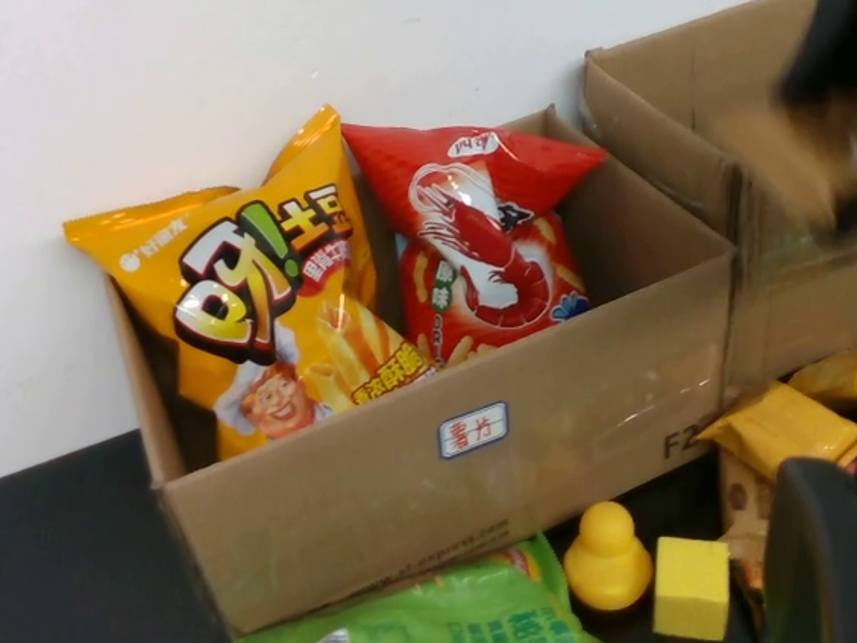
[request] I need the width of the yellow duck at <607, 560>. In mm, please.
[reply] Just about 46 mm.
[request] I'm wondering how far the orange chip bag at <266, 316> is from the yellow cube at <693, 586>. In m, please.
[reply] Roughly 0.270 m.
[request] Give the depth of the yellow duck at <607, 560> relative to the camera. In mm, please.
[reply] About 505 mm.
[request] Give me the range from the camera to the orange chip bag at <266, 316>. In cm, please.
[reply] 50.9 cm, roughly.
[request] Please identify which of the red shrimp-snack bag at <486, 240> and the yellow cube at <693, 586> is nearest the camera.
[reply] The closer one is the yellow cube.
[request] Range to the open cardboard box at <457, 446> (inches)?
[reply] The depth is 18.1 in.
